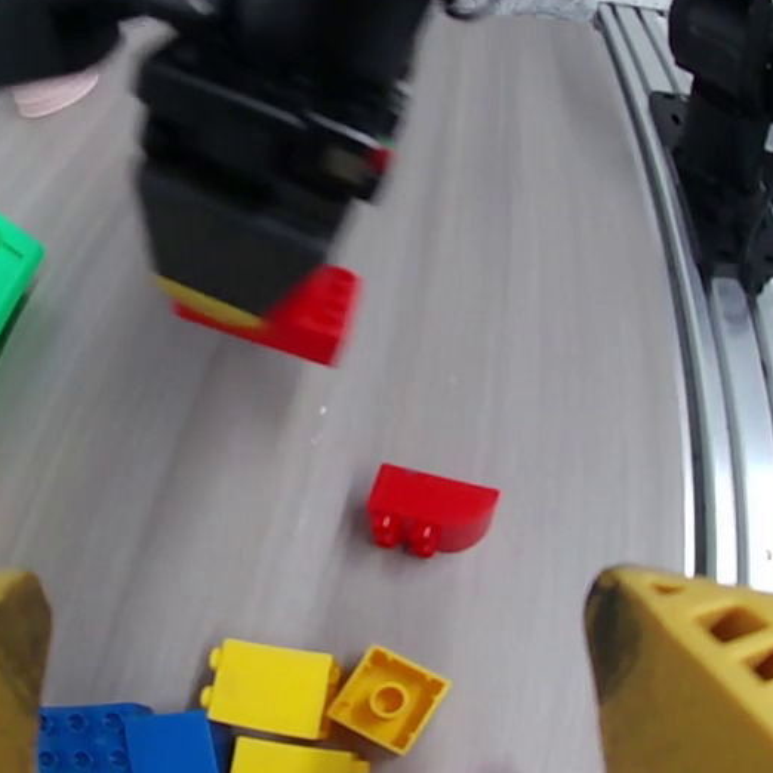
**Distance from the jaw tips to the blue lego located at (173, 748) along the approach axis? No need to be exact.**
2 cm

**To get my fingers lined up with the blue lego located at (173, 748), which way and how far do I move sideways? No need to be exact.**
left: 5 cm

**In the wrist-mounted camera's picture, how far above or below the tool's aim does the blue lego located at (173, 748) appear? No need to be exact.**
down: 12 cm

